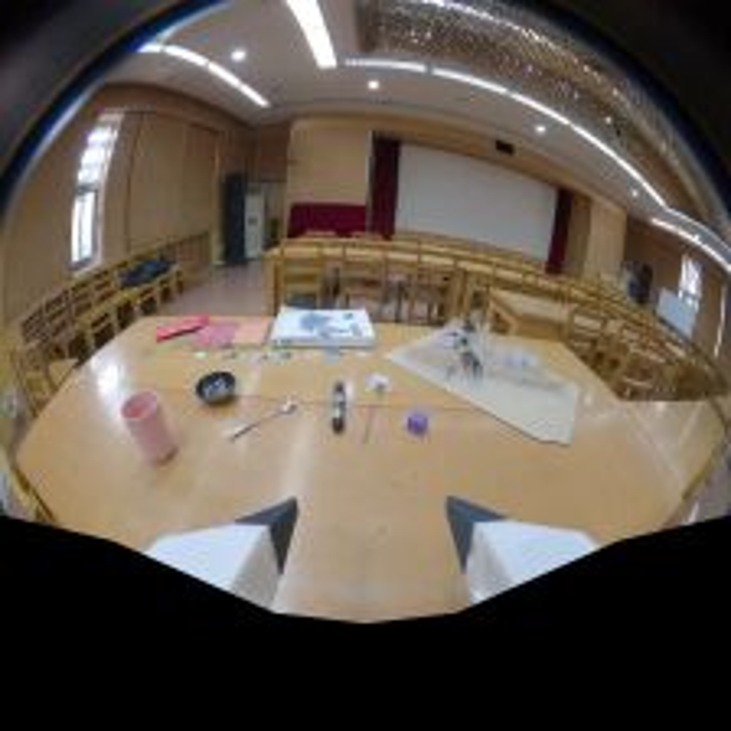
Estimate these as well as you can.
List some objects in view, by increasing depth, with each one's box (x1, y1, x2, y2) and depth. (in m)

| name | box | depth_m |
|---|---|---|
| pink cup | [121, 392, 176, 460] | 0.376 |
| purple cube | [408, 411, 428, 434] | 0.505 |
| black bowl | [196, 372, 235, 405] | 0.559 |
| beige board | [385, 333, 581, 444] | 0.605 |
| wooden chair | [561, 307, 610, 369] | 1.315 |
| wooden chair | [281, 245, 330, 310] | 2.319 |
| wooden chair | [339, 251, 388, 320] | 2.526 |
| wooden chair | [395, 251, 457, 323] | 2.698 |
| black speaker | [225, 173, 248, 268] | 4.515 |
| white projector screen | [395, 144, 558, 261] | 5.675 |

